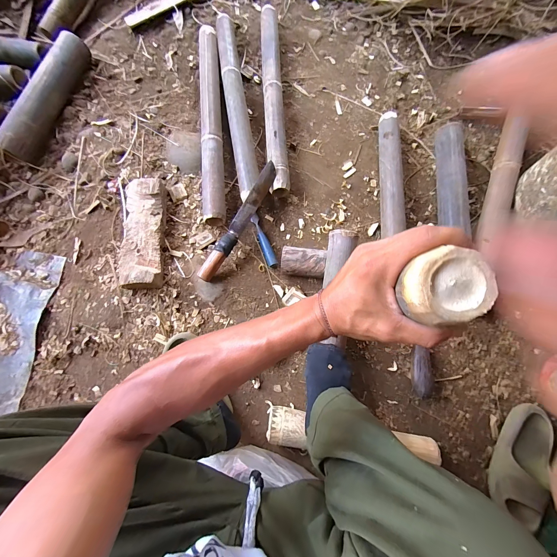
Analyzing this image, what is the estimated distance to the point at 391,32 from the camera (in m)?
0.796

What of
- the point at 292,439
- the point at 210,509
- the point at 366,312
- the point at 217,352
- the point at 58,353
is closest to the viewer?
the point at 366,312

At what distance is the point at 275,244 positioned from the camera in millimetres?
723

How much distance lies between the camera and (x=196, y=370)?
24.7 centimetres

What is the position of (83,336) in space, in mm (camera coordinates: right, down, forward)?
(-492, 146, 661)

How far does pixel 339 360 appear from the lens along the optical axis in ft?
1.785

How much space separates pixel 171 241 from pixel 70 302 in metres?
0.293

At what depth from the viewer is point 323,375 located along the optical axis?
0.539 meters

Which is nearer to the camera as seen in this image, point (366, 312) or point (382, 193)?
point (366, 312)

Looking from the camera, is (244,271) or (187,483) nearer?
(187,483)

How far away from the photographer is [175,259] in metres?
0.705

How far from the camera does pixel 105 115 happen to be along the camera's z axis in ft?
2.645

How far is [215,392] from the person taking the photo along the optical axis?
0.832ft

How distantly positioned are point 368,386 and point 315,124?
74.9 centimetres

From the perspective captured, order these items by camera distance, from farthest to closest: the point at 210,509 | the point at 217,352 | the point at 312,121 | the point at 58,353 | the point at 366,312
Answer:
the point at 312,121 > the point at 58,353 > the point at 210,509 > the point at 217,352 > the point at 366,312

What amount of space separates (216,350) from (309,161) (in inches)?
26.05

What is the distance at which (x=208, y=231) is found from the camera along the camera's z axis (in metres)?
0.725

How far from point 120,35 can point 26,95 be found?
383 mm

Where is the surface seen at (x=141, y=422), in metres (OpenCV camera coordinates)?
(-0.123, 0.129, 0.235)

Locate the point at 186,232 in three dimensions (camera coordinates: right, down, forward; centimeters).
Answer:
(-25.5, -12.7, 72.9)

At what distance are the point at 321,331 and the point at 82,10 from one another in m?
1.303

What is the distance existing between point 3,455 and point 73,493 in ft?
0.483
